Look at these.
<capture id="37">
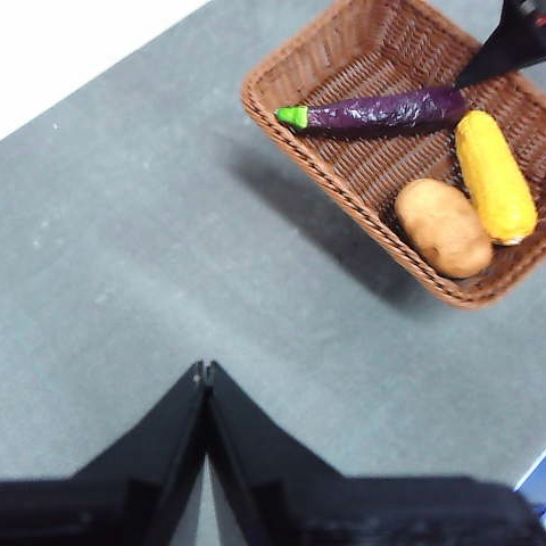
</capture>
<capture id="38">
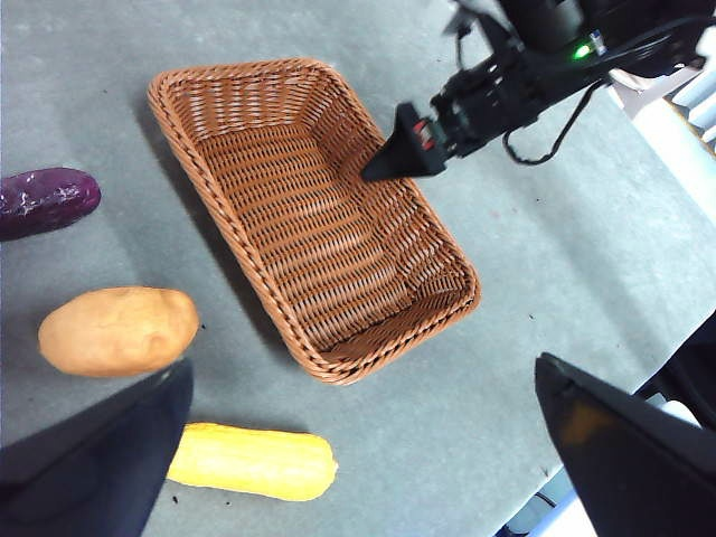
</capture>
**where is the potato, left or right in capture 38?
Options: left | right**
left

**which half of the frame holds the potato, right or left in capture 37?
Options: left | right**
right

